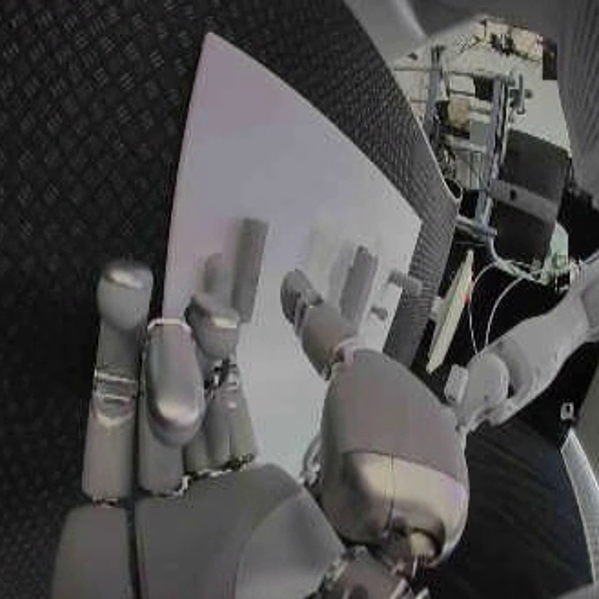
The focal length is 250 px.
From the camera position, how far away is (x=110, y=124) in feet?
0.25

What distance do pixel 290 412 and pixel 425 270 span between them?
1.341 feet

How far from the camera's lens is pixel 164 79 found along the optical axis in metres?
0.09

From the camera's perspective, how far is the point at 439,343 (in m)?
1.37

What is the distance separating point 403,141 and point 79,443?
1.246 feet

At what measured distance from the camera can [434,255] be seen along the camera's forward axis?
20.94 inches

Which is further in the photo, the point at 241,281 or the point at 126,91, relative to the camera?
the point at 241,281

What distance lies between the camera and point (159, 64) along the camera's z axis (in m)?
0.08

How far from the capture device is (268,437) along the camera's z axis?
231mm

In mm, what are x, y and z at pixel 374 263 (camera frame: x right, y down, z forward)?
(66, -26, 212)

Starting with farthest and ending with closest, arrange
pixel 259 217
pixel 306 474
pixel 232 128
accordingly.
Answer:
1. pixel 306 474
2. pixel 259 217
3. pixel 232 128

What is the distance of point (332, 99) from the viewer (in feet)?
0.54

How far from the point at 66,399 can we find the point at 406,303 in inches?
19.75

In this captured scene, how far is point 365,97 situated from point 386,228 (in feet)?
0.41

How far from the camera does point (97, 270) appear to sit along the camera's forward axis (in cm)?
9.0

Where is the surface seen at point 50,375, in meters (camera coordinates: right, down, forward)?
(-0.125, 0.029, 0.078)

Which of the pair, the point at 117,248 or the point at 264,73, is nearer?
the point at 117,248

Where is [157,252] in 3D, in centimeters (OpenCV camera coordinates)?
(-7.1, -2.1, 11.0)

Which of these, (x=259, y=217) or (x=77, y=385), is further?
(x=259, y=217)

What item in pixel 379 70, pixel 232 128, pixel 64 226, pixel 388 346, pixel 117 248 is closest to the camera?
pixel 64 226

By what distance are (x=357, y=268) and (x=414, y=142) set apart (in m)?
0.20

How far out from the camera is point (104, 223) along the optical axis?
0.284 feet

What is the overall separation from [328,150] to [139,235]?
13.9cm
